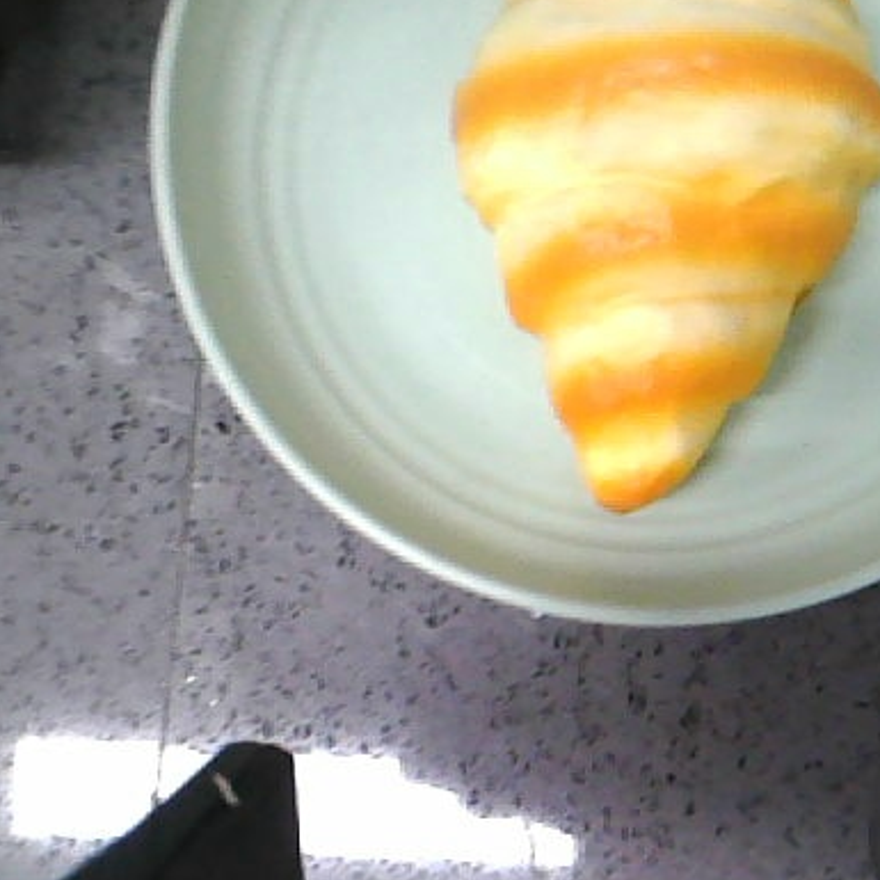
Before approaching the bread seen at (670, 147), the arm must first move 2 cm to the right and 6 cm up.
